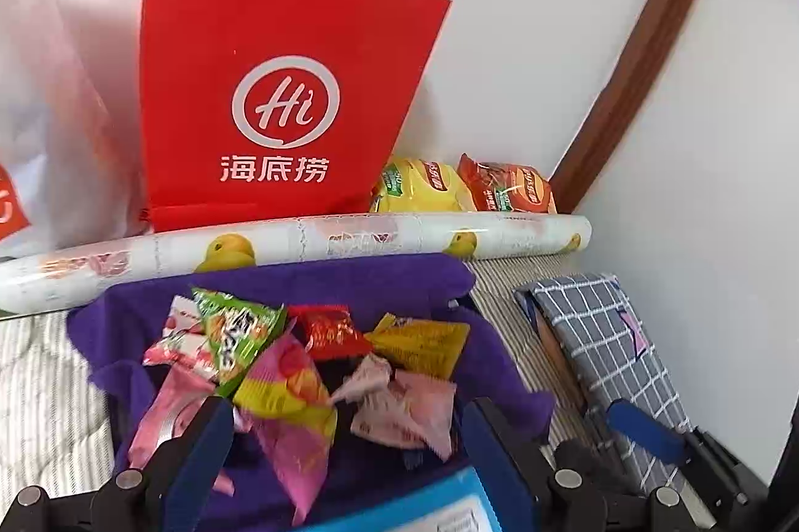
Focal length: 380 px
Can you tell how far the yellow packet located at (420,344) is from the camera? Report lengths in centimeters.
around 29.4 centimeters
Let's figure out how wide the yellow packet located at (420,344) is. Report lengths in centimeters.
around 4.3 centimeters
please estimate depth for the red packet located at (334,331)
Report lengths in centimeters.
around 29.4 centimeters
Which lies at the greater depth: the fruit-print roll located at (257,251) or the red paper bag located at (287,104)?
the fruit-print roll
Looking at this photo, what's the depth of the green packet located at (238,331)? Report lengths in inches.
around 9.4 inches
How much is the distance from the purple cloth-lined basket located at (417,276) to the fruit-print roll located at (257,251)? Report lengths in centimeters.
around 15.9 centimeters
